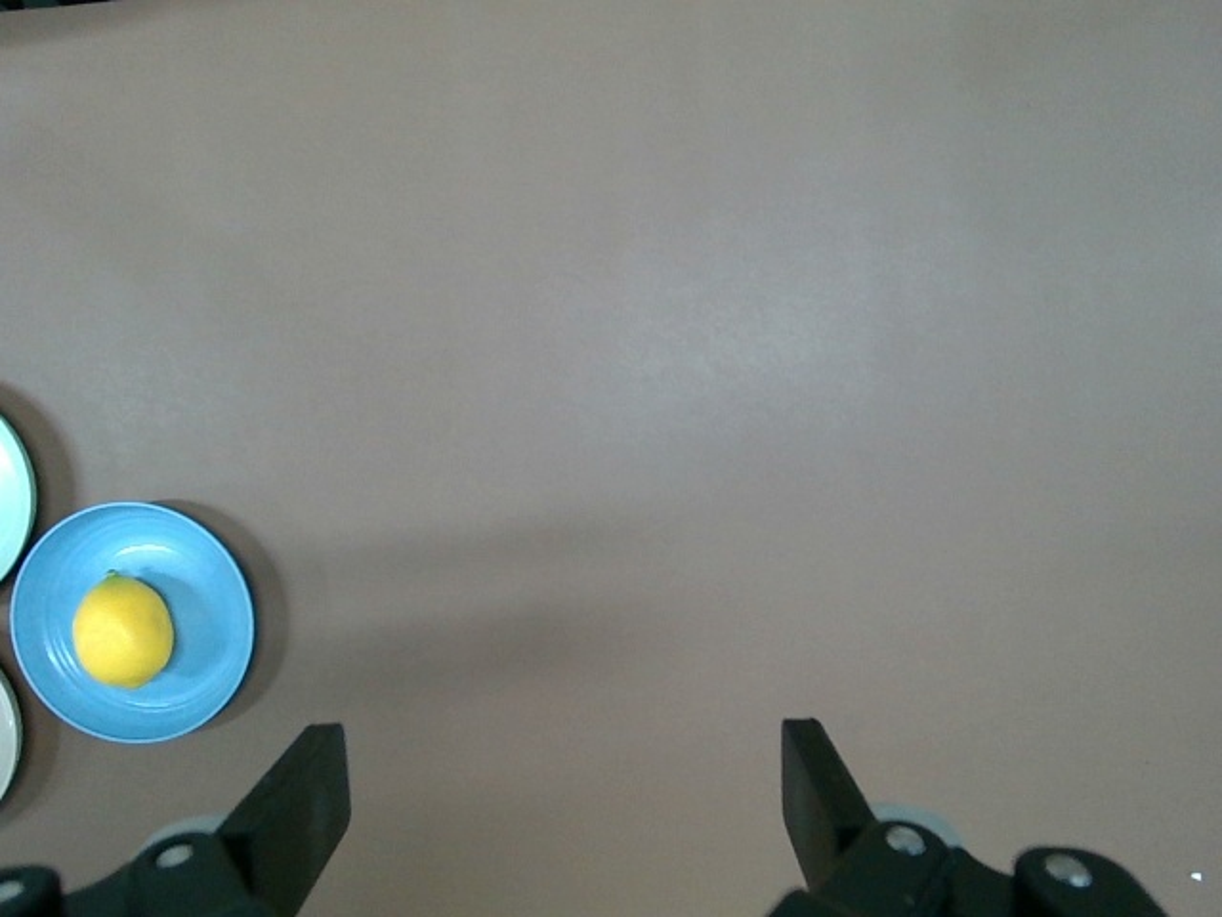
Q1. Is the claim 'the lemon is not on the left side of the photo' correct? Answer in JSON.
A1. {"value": "no"}

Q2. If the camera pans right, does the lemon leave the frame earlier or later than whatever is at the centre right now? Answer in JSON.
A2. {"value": "earlier"}

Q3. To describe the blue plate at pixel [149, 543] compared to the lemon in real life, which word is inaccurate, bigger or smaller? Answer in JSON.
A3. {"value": "smaller"}

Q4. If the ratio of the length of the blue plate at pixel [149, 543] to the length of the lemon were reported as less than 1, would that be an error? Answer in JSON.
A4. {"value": "yes"}

